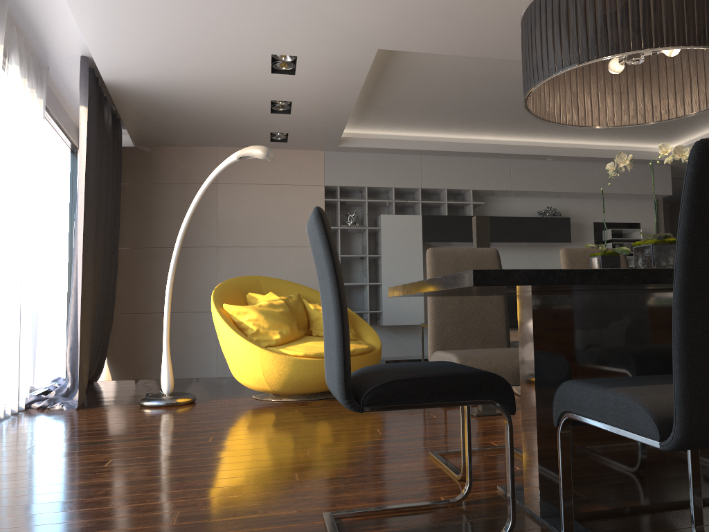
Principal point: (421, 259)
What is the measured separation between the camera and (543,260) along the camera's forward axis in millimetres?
7921

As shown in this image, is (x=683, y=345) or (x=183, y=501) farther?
(x=183, y=501)

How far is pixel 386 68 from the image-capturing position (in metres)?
5.10

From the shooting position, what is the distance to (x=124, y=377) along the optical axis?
21.0 feet

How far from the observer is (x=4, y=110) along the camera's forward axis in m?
4.01

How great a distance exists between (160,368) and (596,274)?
19.6 ft

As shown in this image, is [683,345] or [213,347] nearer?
[683,345]

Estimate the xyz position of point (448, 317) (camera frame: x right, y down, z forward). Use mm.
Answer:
(125, 268, 2837)

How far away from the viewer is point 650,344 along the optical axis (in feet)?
6.71

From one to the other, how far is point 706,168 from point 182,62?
13.9 ft

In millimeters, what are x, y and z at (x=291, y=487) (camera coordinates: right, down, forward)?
(-502, 874, 2341)

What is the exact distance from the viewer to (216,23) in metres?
3.85

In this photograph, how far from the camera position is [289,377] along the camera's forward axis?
14.4 ft

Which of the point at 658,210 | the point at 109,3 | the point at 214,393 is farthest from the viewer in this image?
the point at 658,210

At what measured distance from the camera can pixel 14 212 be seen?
13.3ft

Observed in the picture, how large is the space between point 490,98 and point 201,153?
3.18 meters

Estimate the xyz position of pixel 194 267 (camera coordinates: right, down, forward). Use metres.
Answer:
(-2.44, 0.08, 6.54)

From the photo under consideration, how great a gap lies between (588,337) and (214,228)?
541 centimetres

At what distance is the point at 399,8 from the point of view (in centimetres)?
371

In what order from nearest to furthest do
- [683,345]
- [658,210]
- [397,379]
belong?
[683,345], [397,379], [658,210]

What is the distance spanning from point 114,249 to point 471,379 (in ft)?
18.1

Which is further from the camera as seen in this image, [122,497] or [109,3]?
[109,3]

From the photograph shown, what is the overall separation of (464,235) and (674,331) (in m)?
6.18
